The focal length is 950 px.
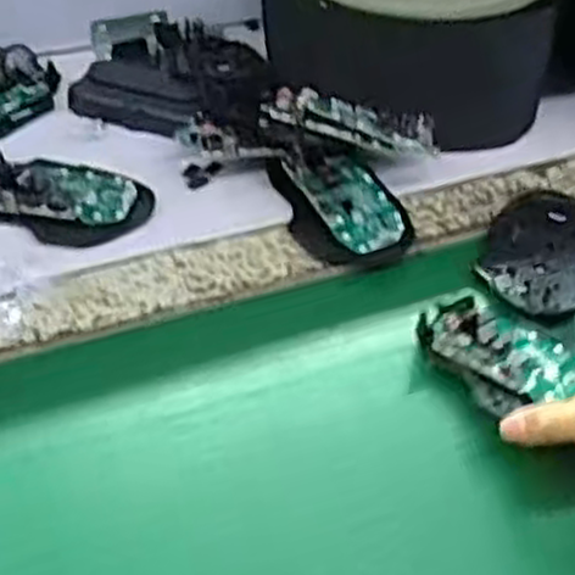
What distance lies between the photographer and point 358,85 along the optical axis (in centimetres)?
63.2

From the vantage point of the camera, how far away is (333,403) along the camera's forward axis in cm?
50.4

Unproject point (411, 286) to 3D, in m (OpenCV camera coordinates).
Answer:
(0.073, 0.000, 0.555)

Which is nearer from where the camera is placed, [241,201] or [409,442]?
[409,442]

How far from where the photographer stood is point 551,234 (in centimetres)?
58.9

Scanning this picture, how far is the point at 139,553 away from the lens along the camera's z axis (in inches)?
18.33

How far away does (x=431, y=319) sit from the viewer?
20.79 inches

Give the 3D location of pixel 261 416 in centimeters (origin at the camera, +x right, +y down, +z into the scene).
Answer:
(-1.4, 6.8, 50.4)

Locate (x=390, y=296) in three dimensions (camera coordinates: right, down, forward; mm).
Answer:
(60, 5, 550)

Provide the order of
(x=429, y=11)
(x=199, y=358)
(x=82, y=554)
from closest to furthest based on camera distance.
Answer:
(x=82, y=554) < (x=199, y=358) < (x=429, y=11)

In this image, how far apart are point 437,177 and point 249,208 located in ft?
0.421

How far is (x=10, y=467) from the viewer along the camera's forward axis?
1.544ft

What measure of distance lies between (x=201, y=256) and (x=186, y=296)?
33 millimetres

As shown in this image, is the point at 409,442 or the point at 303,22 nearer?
the point at 409,442

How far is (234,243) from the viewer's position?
0.581 metres

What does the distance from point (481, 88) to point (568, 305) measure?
0.164 meters

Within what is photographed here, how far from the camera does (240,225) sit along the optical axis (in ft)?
1.939

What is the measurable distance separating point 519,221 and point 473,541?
0.225m

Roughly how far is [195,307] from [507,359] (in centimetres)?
17.9

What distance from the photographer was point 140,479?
0.481 meters

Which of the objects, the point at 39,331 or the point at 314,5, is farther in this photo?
the point at 314,5

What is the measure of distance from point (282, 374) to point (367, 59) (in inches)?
9.07

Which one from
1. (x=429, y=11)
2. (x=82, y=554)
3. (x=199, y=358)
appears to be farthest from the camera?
(x=429, y=11)
